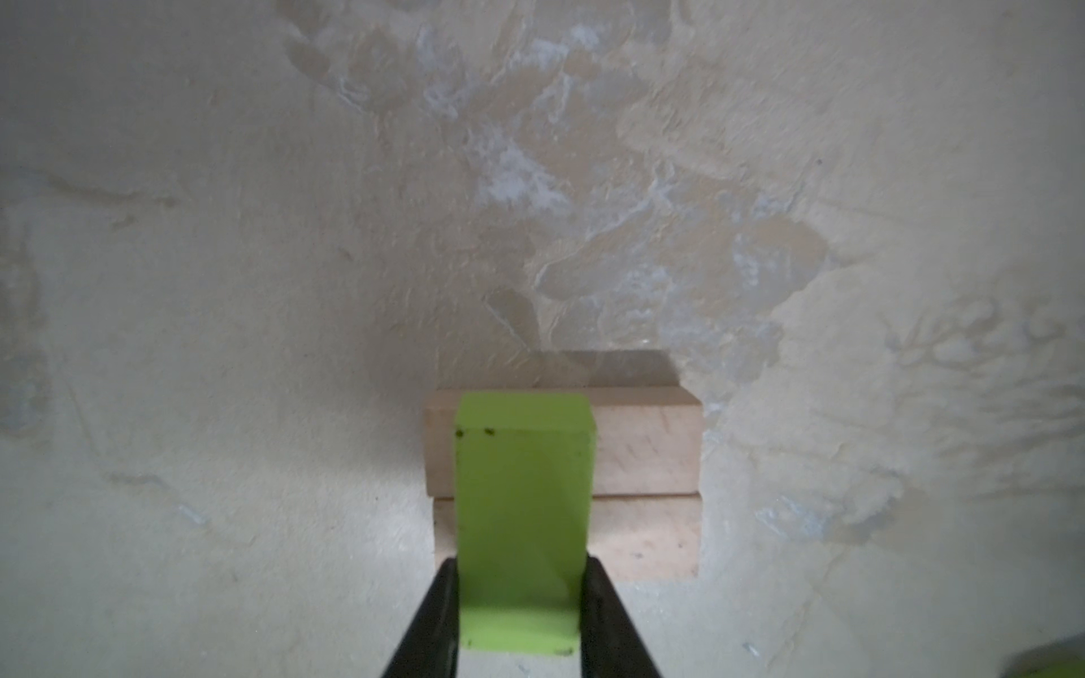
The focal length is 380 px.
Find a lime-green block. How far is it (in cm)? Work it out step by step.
Position in the image: (525, 436)
Edges: (456, 521), (588, 524)
Size in pixels = sqrt((588 - 456)^2 + (524 - 521)^2) = 132 px
True size ≈ 3.0 cm
Distance = focal length * true size / size in pixels = 380 * 3.0 / 132 = 8.6 cm
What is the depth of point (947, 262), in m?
0.111
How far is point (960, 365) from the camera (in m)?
0.115
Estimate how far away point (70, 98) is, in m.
0.101
